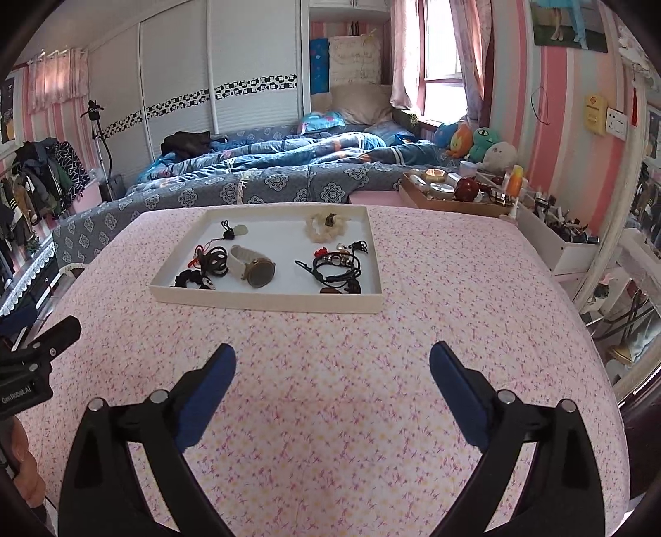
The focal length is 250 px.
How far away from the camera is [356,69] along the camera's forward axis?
205.5 cm

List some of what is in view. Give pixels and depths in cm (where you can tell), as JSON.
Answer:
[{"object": "shallow cream tray", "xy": [264, 300], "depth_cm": 30.4}, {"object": "cream bead bracelet", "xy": [326, 225]}, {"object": "white bin", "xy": [565, 247]}, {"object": "white-strapped watch", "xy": [253, 264], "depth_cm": 32.4}]

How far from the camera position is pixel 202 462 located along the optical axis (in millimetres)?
164

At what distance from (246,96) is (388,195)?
2.318 meters

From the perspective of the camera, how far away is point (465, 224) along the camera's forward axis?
49.3cm

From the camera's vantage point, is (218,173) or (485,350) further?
(218,173)

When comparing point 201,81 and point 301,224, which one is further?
point 201,81

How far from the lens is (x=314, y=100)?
226.5 cm

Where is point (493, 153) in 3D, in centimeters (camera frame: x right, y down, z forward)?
(71.2, -51.5, 86.0)

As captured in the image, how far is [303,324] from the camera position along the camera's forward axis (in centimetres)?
30.2

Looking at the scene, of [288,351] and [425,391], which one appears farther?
[288,351]

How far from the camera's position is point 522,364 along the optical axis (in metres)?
0.236

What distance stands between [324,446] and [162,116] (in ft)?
11.059

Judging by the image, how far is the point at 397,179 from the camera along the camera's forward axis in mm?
837

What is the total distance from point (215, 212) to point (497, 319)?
1.787 ft

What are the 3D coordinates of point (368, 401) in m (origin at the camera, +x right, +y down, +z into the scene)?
(0.037, 0.127, 0.224)

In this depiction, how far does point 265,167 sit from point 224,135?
1392 mm

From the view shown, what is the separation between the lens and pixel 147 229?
20.03 inches
